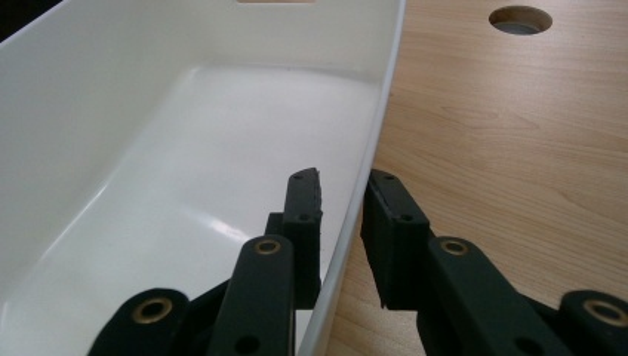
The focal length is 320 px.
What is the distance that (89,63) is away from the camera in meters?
0.211

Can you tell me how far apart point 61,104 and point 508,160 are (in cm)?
27.9

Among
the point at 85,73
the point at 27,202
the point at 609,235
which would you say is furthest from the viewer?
the point at 85,73

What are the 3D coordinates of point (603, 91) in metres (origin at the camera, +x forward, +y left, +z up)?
(0.221, -0.200, 0.060)

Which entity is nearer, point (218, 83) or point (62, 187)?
point (62, 187)

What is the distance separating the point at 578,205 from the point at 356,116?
0.464ft

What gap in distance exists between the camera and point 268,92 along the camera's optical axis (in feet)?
0.866

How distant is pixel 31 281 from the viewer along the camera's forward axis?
7.40 inches

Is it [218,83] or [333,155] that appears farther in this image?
[218,83]

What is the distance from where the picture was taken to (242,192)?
20.9cm

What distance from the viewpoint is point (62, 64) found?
19.6 centimetres

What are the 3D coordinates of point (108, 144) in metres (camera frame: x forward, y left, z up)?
(0.230, 0.147, 0.024)

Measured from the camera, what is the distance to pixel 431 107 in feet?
0.765

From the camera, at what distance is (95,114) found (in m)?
0.219

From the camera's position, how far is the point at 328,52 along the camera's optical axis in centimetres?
26.0

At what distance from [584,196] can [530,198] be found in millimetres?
28

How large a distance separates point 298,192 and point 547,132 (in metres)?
0.197
